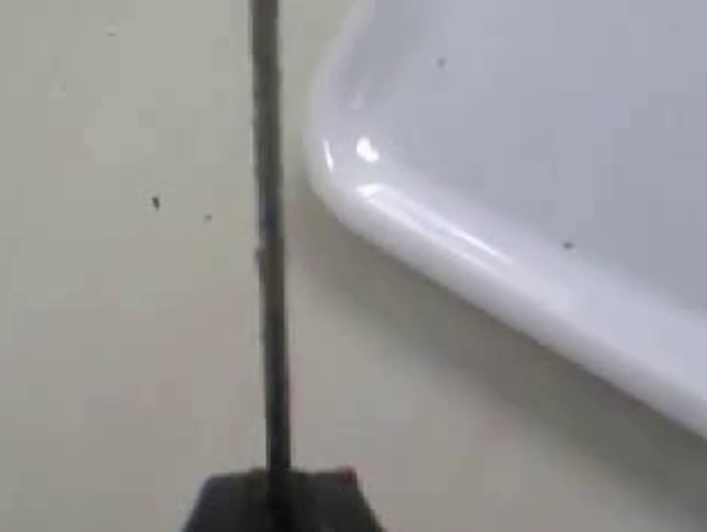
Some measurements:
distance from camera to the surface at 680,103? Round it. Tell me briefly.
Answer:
The distance between the lens and the surface at 680,103 is 23 cm.
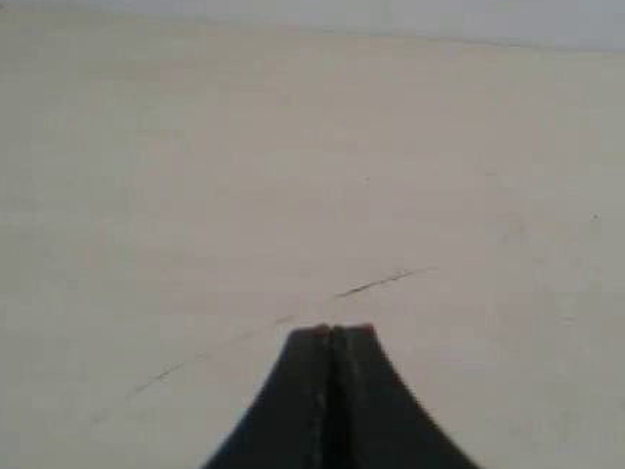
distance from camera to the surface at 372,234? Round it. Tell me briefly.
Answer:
The distance between the lens and the surface at 372,234 is 43 cm.
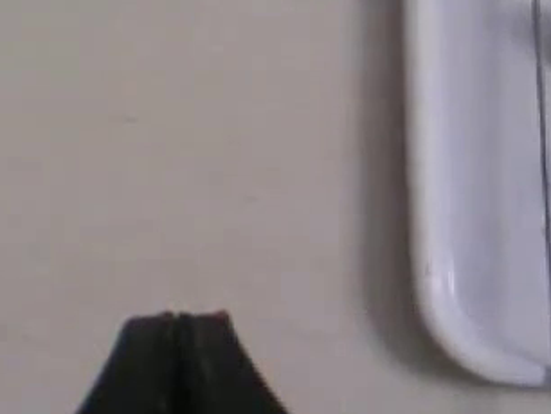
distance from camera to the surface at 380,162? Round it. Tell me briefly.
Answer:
The distance between the lens and the surface at 380,162 is 33 cm.
